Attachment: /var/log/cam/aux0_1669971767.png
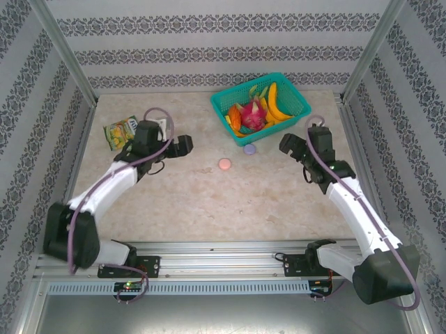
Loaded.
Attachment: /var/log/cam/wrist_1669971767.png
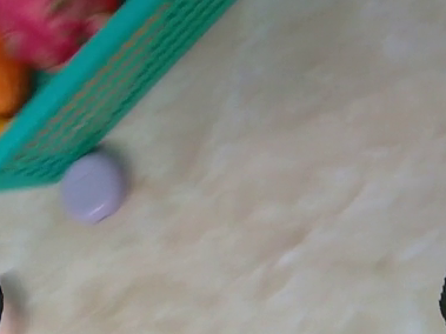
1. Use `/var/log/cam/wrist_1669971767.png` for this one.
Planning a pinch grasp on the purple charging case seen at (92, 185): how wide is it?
about 4.8cm
